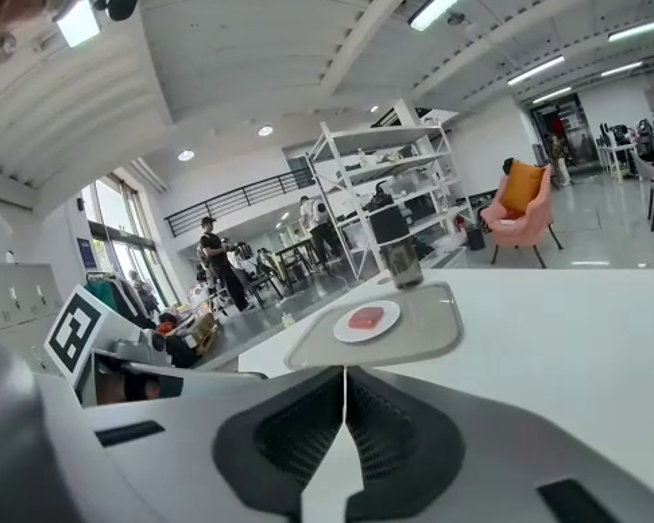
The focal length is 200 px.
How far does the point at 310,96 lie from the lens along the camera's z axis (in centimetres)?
233.8

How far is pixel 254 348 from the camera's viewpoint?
0.58 meters

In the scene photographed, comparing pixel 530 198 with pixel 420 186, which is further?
pixel 420 186

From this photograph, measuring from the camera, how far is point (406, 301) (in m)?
0.46

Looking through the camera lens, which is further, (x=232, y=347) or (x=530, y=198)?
(x=232, y=347)

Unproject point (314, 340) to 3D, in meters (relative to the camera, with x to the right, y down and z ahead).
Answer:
(-0.031, 0.189, 0.471)

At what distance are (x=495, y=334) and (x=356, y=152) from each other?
2.81 metres

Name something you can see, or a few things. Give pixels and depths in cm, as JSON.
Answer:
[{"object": "distant meat", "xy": [368, 318], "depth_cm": 40.4}]

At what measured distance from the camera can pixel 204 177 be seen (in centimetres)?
511.5

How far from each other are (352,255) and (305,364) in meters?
2.17

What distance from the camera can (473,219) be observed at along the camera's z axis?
266.8 centimetres

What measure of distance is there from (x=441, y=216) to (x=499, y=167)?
3706 millimetres

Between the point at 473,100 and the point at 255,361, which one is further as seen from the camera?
the point at 473,100

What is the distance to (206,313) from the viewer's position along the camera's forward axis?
9.875ft

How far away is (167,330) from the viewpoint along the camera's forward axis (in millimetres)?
2164

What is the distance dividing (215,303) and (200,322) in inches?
79.89

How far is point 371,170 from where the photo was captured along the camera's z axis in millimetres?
2000

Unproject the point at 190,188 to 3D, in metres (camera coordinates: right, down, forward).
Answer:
(-3.858, -2.062, 5.110)
